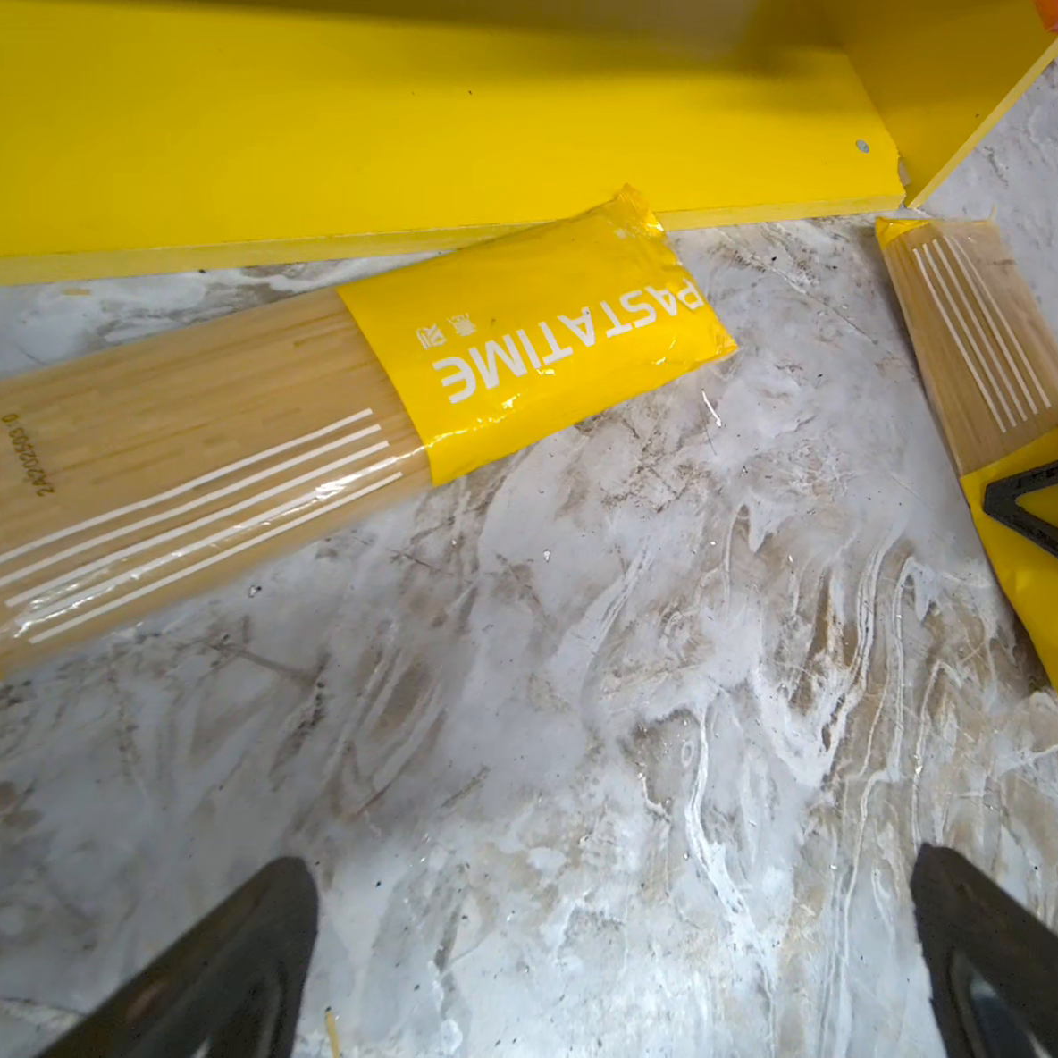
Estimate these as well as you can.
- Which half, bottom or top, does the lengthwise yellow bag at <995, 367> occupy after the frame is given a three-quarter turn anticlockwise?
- Bottom
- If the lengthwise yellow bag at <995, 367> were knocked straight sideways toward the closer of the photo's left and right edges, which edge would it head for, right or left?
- Right
